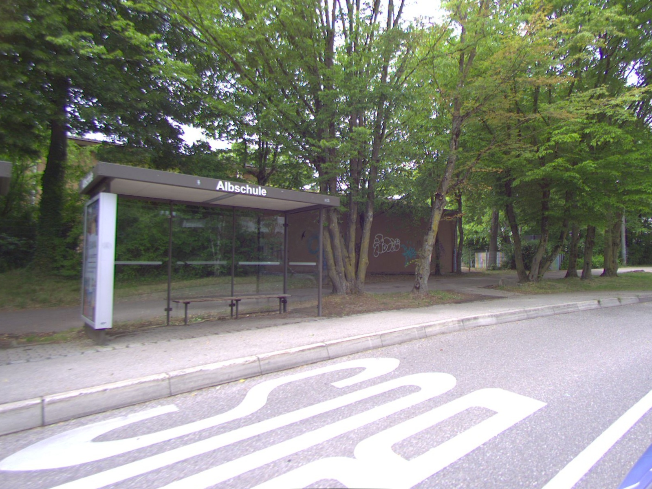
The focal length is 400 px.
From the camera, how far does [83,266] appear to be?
41.3ft

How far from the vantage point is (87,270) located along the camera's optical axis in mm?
12597

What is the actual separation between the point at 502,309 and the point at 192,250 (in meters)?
10.7

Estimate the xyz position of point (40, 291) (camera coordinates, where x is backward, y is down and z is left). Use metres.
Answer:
(-10.85, 1.16, 7.39)

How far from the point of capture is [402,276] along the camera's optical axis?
1897 cm

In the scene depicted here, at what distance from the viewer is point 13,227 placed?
15.2 meters

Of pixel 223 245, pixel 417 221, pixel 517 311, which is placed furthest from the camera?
pixel 417 221

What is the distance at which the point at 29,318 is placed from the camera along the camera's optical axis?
8.21 meters

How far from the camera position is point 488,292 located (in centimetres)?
1306

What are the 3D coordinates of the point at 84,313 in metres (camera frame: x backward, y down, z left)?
(-8.78, 1.39, 5.09)

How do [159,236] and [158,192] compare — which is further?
[159,236]

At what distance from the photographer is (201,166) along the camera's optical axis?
1398 cm

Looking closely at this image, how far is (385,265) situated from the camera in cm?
2200

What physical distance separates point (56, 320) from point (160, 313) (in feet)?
5.94

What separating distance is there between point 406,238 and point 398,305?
14.0 m

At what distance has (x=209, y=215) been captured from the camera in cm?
1495

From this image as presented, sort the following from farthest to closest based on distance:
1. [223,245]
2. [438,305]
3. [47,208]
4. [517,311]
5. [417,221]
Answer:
[417,221]
[223,245]
[47,208]
[438,305]
[517,311]

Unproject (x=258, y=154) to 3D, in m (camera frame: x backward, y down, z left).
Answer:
(-16.11, -3.45, 2.66)

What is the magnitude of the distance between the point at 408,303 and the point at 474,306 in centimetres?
164

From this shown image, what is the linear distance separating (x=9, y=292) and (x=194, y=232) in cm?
523

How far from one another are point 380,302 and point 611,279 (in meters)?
12.9

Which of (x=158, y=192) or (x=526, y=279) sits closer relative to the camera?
(x=158, y=192)

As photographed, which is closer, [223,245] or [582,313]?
[582,313]
